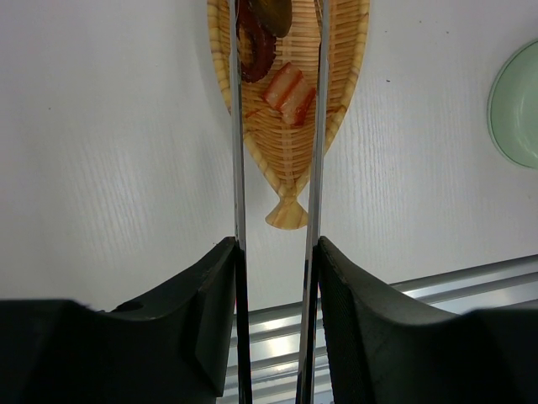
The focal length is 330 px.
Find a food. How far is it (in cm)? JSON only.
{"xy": [288, 94], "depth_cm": 23.7}
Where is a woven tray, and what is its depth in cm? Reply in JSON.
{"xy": [279, 147], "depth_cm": 24.0}
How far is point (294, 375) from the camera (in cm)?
31.5
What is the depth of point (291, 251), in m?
0.29
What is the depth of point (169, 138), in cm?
25.6
